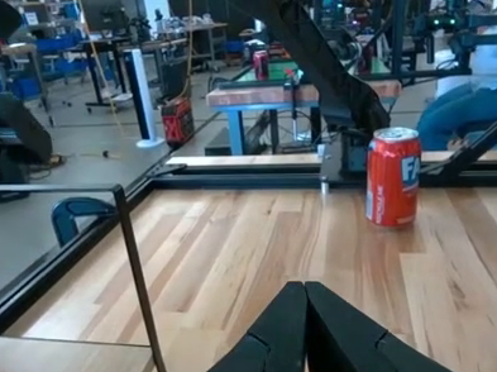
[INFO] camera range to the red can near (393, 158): 499 millimeters
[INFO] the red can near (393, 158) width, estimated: 61 millimeters
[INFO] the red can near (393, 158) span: 125 millimeters
